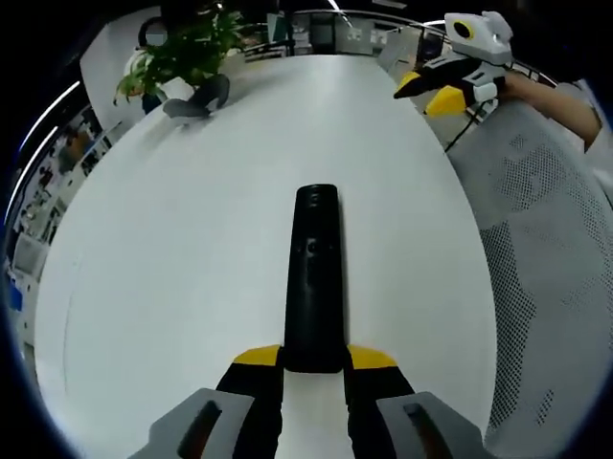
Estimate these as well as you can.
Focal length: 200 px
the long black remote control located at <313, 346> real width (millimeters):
35
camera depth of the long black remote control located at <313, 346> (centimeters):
10.5
